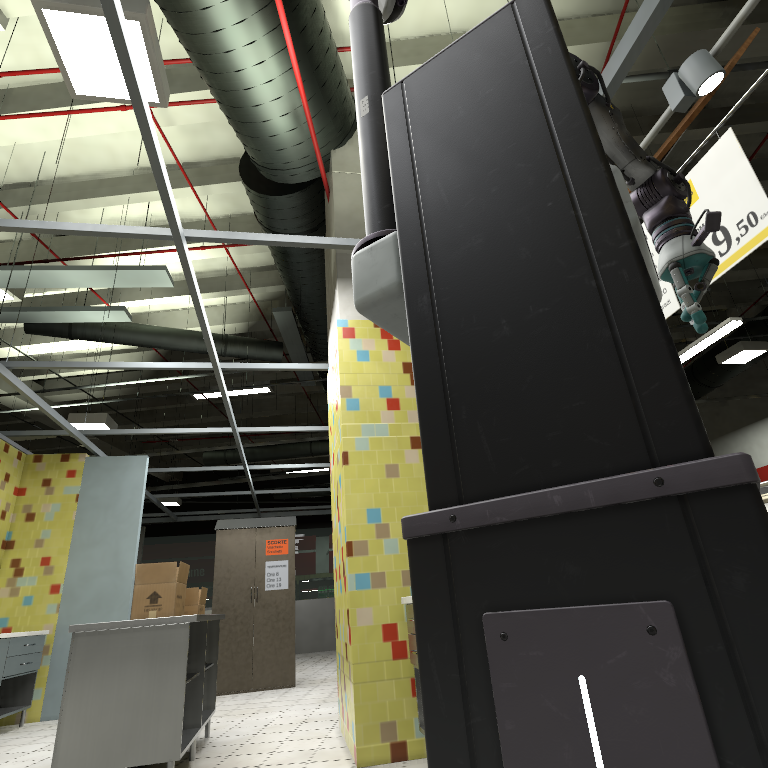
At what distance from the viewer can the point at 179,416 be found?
13.705 m

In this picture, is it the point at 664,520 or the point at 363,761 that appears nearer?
the point at 664,520

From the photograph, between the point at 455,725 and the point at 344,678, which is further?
the point at 344,678

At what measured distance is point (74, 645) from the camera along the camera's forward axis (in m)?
2.823

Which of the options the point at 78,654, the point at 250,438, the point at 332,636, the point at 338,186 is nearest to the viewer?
the point at 78,654

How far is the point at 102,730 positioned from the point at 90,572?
3784mm

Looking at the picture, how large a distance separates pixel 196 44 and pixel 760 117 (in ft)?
24.030

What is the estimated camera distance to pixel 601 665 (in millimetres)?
258

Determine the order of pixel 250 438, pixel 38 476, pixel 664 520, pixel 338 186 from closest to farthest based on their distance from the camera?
pixel 664 520 < pixel 338 186 < pixel 38 476 < pixel 250 438

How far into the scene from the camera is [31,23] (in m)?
5.467

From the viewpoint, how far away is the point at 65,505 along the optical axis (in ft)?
20.178

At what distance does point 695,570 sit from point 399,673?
331.3cm

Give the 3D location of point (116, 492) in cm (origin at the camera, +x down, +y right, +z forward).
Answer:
(138.6, -341.6, 631.4)

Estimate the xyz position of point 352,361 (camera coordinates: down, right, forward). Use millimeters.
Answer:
(-179, -251, 3937)

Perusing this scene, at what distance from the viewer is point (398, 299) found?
500 millimetres

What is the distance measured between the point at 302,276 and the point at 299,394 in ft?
24.876

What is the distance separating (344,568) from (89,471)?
453.5 centimetres

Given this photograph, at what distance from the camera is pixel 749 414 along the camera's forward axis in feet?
39.096

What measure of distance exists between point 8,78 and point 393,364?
615.6 centimetres

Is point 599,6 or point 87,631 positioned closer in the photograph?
point 87,631

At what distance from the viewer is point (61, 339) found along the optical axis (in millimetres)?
10504

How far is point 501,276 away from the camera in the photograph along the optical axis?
15.11 inches

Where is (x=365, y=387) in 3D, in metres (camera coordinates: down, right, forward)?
(0.027, -0.145, 3.862)
